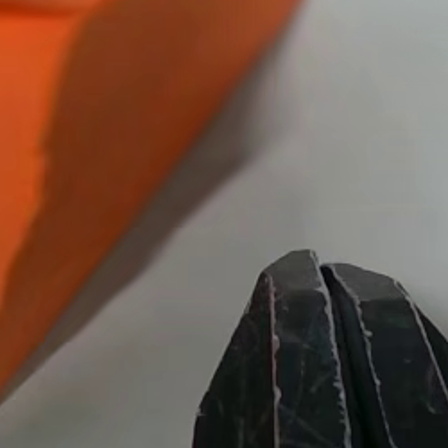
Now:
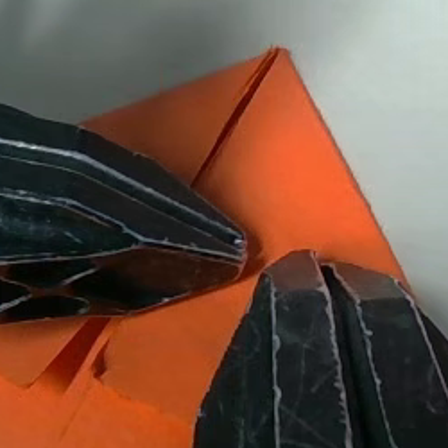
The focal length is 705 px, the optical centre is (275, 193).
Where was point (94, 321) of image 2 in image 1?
moved
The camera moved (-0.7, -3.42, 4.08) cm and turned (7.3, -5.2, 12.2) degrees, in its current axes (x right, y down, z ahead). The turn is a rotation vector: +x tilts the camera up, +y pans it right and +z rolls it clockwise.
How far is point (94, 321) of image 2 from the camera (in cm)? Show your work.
Same point in image 1: it moved, so can't triangulate
Depth by eye ≈ 10.7 cm
